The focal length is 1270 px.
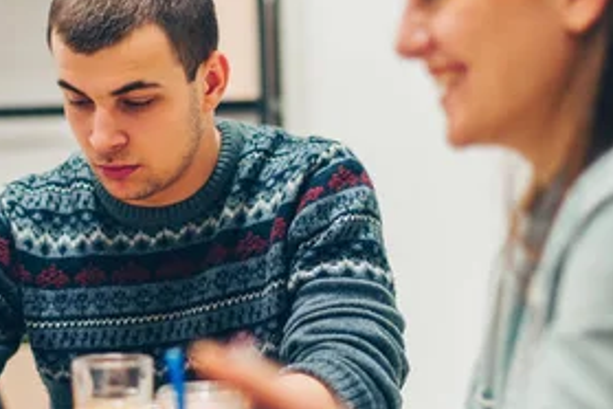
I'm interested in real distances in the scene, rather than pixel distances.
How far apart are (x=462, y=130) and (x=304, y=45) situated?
2081 millimetres

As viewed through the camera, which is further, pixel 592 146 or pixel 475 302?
pixel 475 302

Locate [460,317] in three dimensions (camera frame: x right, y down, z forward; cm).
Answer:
(36, 27, 308)

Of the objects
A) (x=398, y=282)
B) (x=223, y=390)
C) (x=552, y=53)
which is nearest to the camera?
(x=552, y=53)

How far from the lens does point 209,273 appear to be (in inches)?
67.8

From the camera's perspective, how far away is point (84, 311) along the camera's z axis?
5.68ft

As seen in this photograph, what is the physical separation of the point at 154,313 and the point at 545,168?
80cm

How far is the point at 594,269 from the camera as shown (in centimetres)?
87

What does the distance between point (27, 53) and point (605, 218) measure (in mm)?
2395

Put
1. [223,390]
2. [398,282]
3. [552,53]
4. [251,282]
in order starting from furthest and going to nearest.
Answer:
[398,282] > [251,282] > [223,390] > [552,53]

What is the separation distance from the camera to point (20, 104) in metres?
3.08

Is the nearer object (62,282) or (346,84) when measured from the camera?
(62,282)

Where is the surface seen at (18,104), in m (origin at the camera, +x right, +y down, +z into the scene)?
(-0.71, -0.25, 3.08)

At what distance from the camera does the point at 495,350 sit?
1.18 m

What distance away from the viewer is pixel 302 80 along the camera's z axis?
307 cm

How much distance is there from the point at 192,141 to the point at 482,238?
4.87 ft

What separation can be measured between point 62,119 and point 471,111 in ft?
7.26

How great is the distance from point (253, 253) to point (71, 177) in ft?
1.00

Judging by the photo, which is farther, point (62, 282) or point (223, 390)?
point (62, 282)

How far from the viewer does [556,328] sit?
2.87ft

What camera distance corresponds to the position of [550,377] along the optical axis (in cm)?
86

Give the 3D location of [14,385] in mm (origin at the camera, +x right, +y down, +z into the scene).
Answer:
(-587, 365, 2530)

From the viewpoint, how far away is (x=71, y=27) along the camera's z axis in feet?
5.29
